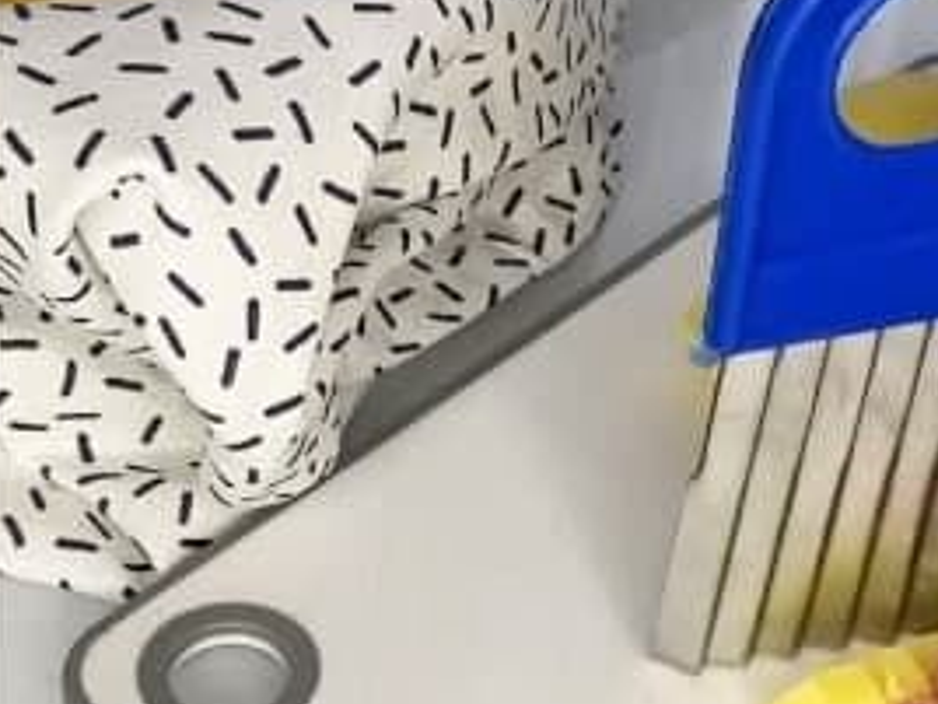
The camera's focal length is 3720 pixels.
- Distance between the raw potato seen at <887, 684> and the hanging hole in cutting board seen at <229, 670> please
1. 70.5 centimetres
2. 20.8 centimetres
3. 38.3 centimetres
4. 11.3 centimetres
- 4
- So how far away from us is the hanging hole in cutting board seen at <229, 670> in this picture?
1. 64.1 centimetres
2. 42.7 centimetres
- 1
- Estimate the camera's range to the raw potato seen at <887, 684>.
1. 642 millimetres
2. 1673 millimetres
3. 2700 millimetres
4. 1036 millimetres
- 1
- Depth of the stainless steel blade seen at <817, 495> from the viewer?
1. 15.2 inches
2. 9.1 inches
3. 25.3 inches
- 3
